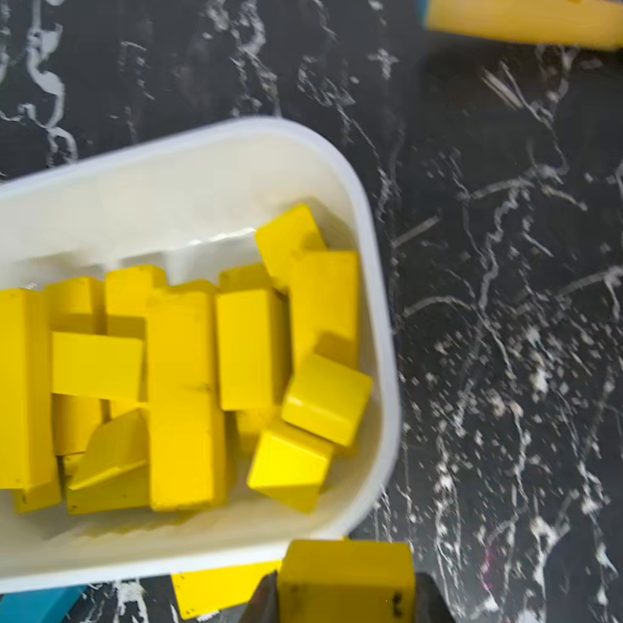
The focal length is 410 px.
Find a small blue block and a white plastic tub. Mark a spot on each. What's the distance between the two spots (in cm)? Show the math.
Small blue block: at (27, 616), depth ≈ 20.8 cm
White plastic tub: at (168, 202), depth ≈ 20.3 cm
Offset across the image ≈ 20.9 cm
Depth offset = 20.8 - 20.3 = 0.5 cm
Distance = √(offset across the image² + depth offset²) = √(20.9² + 0.5²) = 20.9 cm
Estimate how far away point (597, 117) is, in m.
0.211
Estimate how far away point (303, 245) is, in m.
0.192
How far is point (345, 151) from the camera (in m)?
0.229
